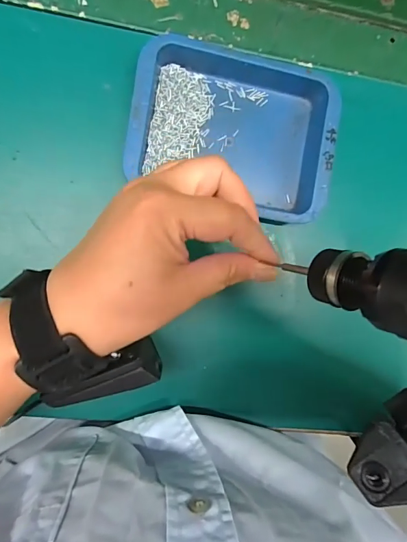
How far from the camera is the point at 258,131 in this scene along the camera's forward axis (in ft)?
1.040

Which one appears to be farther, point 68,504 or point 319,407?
point 319,407

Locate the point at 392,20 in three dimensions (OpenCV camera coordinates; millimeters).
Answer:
(170, -225, 346)

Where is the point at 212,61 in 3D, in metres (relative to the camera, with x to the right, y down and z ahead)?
(0.007, -0.165, 0.304)

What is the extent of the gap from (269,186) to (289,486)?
0.717ft

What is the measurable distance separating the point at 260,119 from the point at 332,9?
0.401 feet

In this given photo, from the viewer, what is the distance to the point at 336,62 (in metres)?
0.331

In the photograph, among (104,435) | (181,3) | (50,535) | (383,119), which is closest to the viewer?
(50,535)

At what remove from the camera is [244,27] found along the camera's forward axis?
314 millimetres

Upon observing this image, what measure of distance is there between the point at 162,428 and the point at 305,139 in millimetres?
254

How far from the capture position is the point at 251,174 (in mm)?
319

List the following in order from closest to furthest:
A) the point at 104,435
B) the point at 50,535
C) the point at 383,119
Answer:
1. the point at 50,535
2. the point at 104,435
3. the point at 383,119

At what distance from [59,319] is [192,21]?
26.0 cm

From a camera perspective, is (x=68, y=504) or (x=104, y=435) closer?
(x=68, y=504)

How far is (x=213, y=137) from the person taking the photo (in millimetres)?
308

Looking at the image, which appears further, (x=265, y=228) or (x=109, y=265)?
(x=265, y=228)

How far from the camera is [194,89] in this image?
303 mm

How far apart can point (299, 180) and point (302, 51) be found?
0.108 m

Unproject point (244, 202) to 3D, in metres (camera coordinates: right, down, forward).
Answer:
(0.023, -0.038, 0.215)

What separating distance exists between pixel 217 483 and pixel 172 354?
12.5 cm

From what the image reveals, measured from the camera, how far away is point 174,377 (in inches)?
12.65

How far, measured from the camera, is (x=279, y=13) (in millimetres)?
321

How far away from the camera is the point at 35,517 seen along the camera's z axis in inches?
7.29
